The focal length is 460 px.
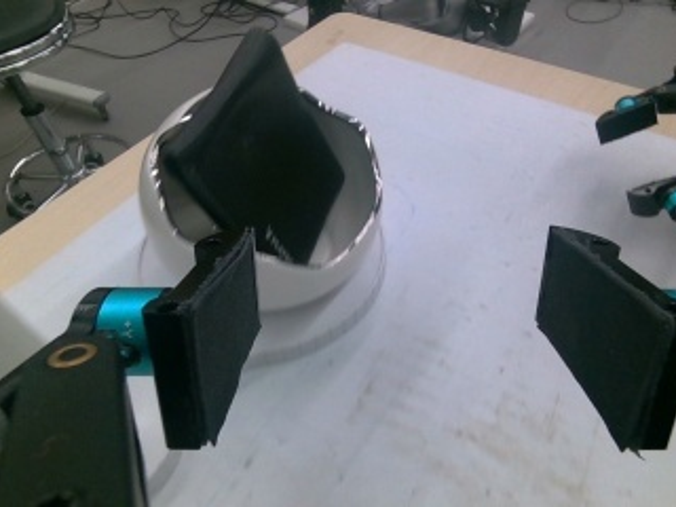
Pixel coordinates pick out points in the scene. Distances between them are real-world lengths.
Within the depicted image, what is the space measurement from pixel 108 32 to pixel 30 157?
1012 millimetres

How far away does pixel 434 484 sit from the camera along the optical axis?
22.9cm

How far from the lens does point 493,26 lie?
1.691m

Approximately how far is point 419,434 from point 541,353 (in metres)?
0.093

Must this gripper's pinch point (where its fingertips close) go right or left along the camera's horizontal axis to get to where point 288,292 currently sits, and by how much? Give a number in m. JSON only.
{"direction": "left", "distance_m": 0.041}

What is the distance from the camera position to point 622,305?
0.254 ft

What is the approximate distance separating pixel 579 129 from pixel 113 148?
4.305ft

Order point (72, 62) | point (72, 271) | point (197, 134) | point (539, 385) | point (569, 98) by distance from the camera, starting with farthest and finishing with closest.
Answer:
point (72, 62)
point (569, 98)
point (72, 271)
point (539, 385)
point (197, 134)

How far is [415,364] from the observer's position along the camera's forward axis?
27.2 cm

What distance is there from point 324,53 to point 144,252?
351mm

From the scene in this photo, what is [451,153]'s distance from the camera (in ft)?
1.312

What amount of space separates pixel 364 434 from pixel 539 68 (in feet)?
1.551

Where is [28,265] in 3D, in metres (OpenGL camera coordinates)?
(-0.225, -0.009, -0.343)

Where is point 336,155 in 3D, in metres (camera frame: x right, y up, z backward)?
(0.000, 0.064, -0.301)

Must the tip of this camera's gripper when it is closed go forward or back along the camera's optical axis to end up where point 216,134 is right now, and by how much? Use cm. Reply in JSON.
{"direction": "forward", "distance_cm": 9.6}

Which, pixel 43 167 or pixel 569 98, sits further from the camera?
pixel 43 167

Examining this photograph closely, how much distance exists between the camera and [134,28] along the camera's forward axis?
77.82 inches

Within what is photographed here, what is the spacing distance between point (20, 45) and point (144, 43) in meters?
1.181

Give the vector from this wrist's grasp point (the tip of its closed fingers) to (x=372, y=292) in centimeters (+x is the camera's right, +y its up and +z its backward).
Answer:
(0.8, -1.8, -18.2)

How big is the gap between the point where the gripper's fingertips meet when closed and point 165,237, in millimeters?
150

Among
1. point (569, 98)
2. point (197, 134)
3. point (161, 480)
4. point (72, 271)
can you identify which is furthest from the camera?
point (569, 98)

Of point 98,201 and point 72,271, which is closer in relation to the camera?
point 72,271

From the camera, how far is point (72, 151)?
48.16 inches

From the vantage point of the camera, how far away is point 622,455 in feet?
0.770

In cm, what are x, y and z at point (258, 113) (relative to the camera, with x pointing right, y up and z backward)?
(-4.0, 7.1, -23.3)

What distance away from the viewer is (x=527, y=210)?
0.354m
